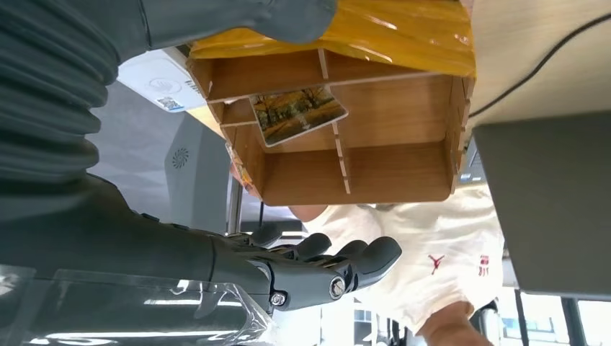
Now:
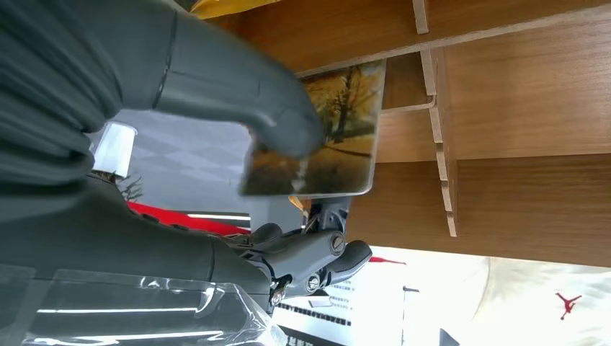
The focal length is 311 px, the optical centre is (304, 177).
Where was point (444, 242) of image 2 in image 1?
[344, 198]
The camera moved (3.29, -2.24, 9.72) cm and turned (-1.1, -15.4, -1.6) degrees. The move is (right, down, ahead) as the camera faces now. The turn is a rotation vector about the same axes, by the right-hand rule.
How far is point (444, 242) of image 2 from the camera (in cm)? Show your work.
Same point in image 1: (344, 198)
Lens distortion: small
With the camera's turn undone = (344, 198) rotated by (1.1, 15.4, 1.6) degrees = (434, 196)
Shift in y = 196 - 242 = -46 px
Pixels from centre = 196 - 177 = 19 px
Depth = (focal length × move down - pixels from centre × move ahead) / shift = (311 × (-2.24) - 19 × 9.72) / (-46) = (-696.64 - 184.68) / (-46) = -881.32 / (-46) = 19.2 cm
